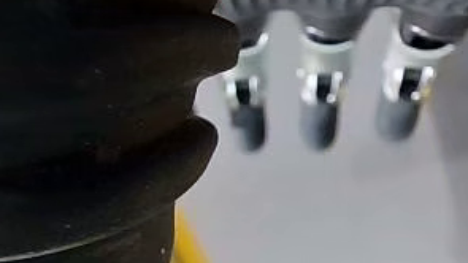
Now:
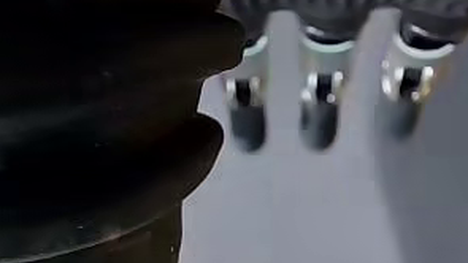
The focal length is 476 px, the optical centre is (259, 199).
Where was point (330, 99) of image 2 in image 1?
on the gripper
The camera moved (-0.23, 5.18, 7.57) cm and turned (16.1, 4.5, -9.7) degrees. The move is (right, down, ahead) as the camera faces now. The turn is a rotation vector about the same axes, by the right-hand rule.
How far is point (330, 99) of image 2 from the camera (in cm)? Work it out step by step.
Same point in image 1: it moves with the camera, so can't triangulate
Depth: about 20.0 cm
